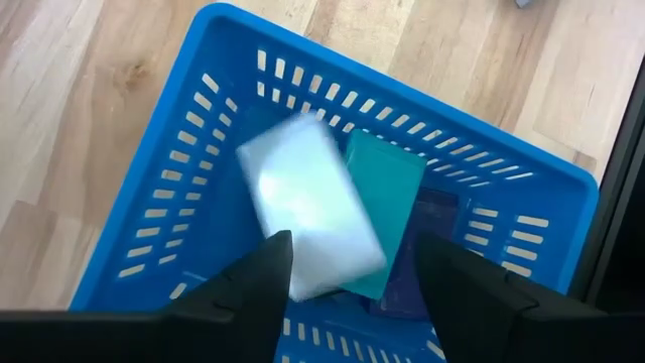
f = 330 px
If a vertical line is drawn on the image halfway between the white block at <306, 218> and the navy block at <406, 280>, is the navy block at <406, 280> to its right or left? -> Right
If this photo were rotated 90 degrees counterclockwise, would the navy block at <406, 280> be above or below the white block at <306, 218>? -> Above
